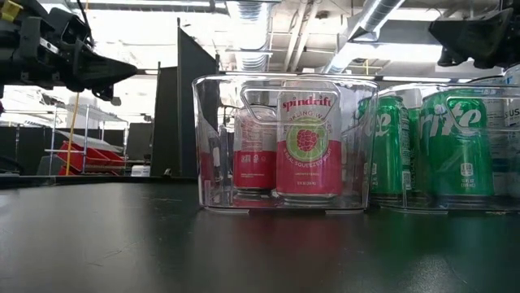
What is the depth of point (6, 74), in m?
0.376
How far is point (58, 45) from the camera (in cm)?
37.5
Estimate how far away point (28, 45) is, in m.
0.307
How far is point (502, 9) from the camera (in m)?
0.366
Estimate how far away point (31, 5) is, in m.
0.400
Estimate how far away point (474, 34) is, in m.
0.340
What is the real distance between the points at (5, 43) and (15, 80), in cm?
7.2
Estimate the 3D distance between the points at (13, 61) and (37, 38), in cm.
10.6
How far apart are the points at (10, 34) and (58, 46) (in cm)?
8.5
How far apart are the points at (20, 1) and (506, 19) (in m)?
0.655
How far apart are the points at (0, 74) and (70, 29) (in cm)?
11.4
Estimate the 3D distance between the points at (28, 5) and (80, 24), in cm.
7.6
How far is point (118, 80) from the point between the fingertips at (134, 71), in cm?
2.8
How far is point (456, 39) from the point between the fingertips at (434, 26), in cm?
3.2
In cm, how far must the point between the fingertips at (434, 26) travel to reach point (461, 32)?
3.3
